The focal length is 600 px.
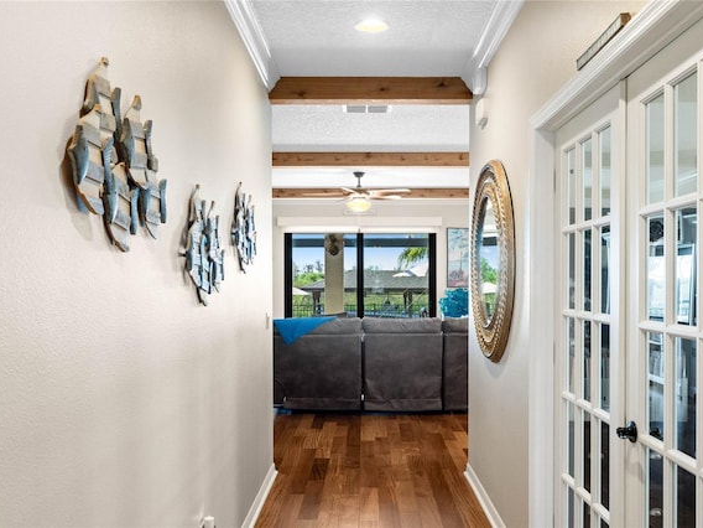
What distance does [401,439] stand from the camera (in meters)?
4.82

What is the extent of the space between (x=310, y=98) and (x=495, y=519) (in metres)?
2.71

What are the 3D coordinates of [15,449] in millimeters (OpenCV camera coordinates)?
(-550, 303, 1002)

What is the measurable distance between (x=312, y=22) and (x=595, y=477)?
2.41 m

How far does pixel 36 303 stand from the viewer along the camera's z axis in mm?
1061

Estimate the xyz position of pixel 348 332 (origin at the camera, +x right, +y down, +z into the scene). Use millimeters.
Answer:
(-28, 635, 5595)

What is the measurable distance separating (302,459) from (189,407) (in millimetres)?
2457

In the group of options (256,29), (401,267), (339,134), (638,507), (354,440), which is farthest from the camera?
(401,267)

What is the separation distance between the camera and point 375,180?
817 cm

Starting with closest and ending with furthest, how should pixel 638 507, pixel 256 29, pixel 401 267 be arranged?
pixel 638 507 → pixel 256 29 → pixel 401 267

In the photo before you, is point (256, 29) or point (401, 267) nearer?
point (256, 29)

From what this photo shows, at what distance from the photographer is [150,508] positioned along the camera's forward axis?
5.43ft

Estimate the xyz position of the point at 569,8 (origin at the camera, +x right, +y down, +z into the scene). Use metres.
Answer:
(0.74, -0.86, 2.02)

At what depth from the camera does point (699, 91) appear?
53.4 inches

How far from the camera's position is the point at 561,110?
215cm

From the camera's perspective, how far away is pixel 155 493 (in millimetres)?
1688

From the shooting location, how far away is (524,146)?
2619 mm

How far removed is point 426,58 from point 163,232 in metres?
2.33

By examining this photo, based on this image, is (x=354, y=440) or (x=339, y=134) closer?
(x=354, y=440)

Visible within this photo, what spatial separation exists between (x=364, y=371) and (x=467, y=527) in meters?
2.54

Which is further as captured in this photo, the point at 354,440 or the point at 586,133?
the point at 354,440

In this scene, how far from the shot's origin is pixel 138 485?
1554mm

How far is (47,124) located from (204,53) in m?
1.27
